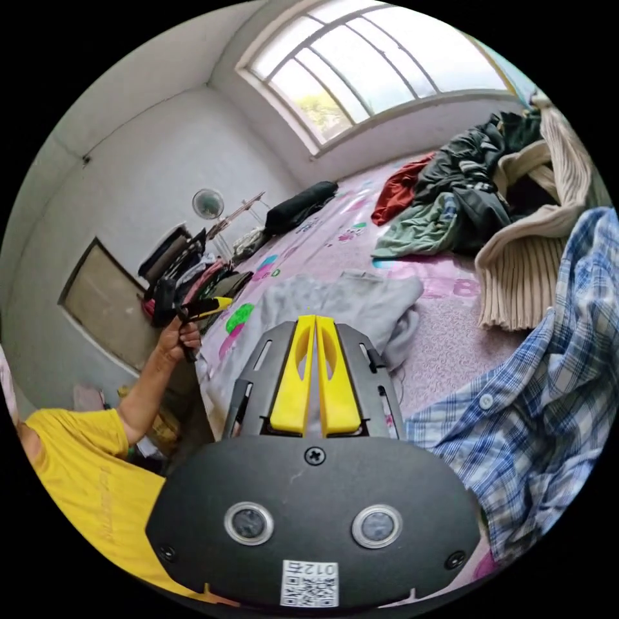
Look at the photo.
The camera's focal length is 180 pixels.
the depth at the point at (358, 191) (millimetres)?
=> 842 millimetres
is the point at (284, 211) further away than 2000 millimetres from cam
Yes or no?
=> no
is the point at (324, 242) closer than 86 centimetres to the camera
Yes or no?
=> yes
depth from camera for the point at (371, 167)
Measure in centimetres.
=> 133.8 centimetres
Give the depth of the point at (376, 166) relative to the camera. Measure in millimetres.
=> 1258 millimetres
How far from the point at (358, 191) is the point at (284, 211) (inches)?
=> 17.3 inches
